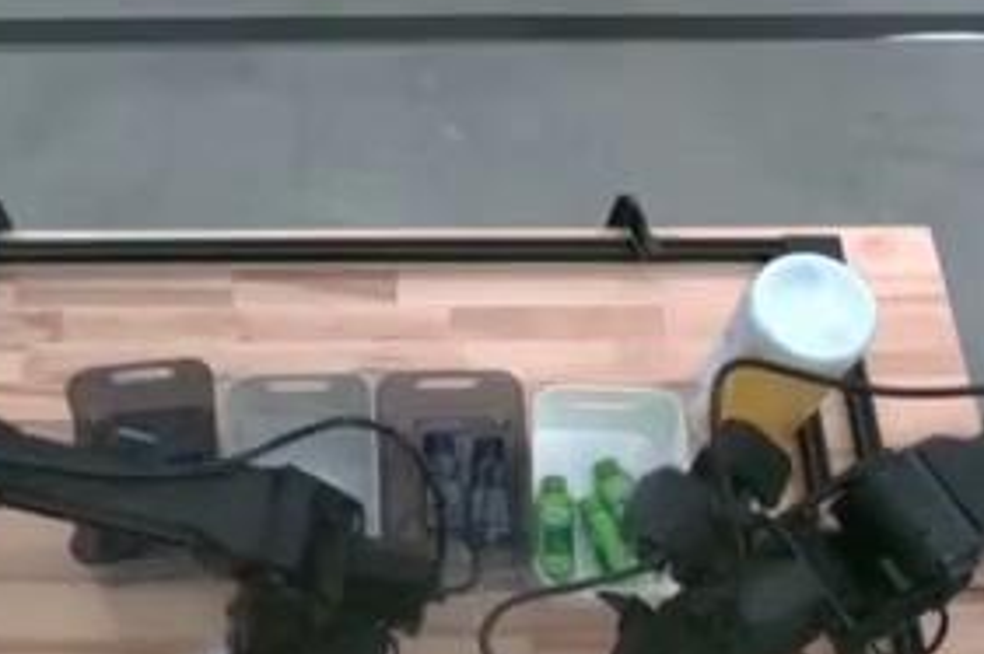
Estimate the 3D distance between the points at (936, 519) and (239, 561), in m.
0.378
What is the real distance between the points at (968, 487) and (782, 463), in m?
0.173
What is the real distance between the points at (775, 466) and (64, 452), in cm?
45.9
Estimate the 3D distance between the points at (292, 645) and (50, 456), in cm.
22.6
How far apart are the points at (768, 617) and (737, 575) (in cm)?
3.8
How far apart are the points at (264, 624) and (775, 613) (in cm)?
34.5
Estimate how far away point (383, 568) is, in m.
0.729
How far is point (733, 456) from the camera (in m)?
0.727
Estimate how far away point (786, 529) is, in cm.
60.3
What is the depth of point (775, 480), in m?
0.738
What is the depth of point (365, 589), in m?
0.736
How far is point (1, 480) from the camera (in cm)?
66.0
